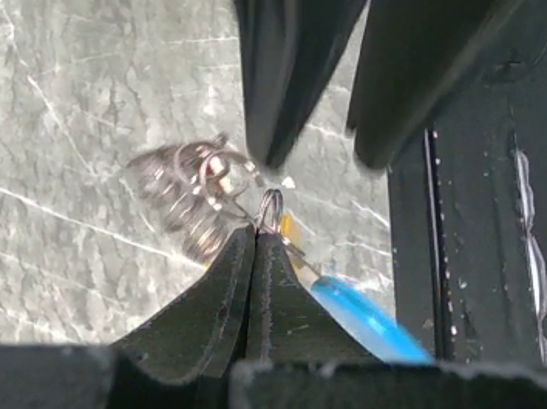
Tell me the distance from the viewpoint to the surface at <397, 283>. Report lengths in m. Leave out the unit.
0.433

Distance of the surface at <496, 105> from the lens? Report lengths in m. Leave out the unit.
0.454

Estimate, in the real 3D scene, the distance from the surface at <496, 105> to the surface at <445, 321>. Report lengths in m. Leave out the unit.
0.167

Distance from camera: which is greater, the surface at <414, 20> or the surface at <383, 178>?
surface at <383, 178>

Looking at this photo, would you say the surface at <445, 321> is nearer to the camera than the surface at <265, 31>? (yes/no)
no

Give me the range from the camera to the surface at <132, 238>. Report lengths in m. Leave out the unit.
0.429

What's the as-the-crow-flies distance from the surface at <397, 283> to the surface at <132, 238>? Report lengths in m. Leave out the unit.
0.191

